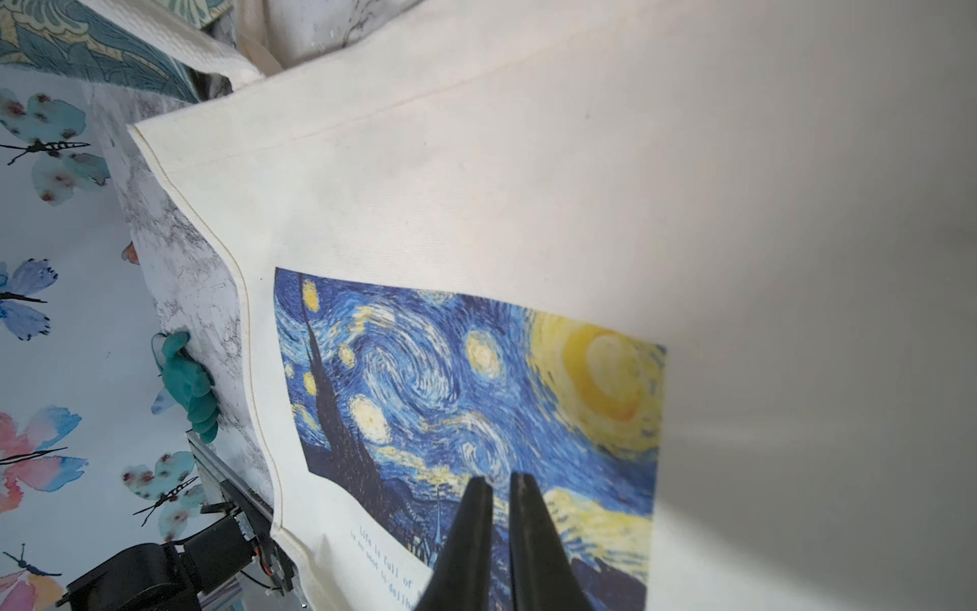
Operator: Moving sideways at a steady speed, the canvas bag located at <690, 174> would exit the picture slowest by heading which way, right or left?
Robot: left
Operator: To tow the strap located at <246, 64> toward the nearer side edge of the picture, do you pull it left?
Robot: yes
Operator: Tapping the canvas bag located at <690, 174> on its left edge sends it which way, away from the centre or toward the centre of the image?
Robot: away from the centre
